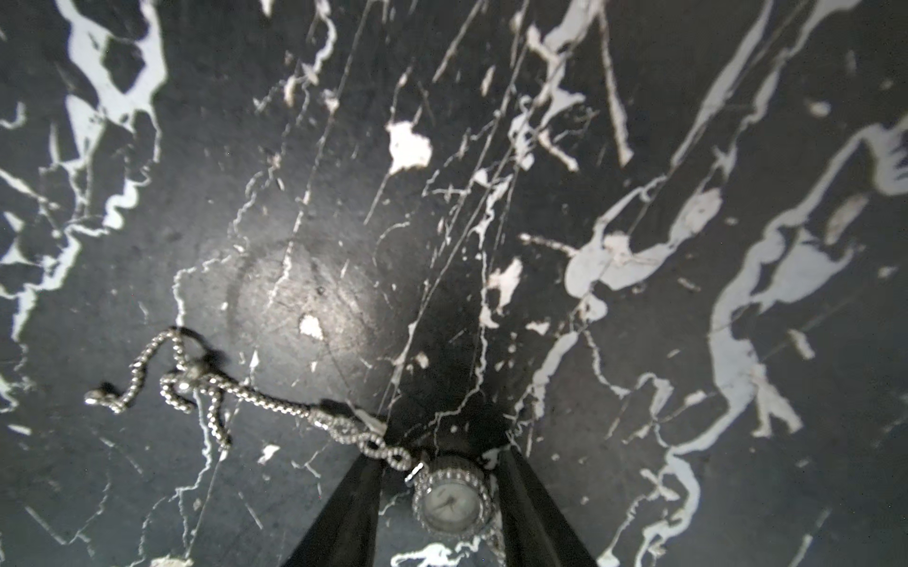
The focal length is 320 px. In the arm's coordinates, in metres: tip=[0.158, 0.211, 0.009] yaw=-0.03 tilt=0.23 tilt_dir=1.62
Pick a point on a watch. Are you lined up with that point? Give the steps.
Watch: pixel (452, 501)
Spot straight below the gripper: (445, 467)
Offset right in the image ≈ 0.002 m
Offset up in the image ≈ -0.008 m
Image right, in the arm's axes = (cos(yaw), sin(yaw)) = (cos(-0.03), sin(-0.03)) = (1.000, -0.030)
Image up, in the arm's axes = (-sin(yaw), cos(yaw)) = (0.030, 1.000)
Move = offset right · image right + offset up · image up = 0.002 · (1.000, -0.030) + (-0.008) · (0.030, 1.000) = (0.002, -0.008) m
Goal = tip + move = (0.158, 0.211) + (0.002, -0.008) = (0.160, 0.203) m
Length of the move = √(0.002² + (-0.008)²) = 0.008 m
Lined up (within 0.02 m)? 0.008 < 0.02, so yes
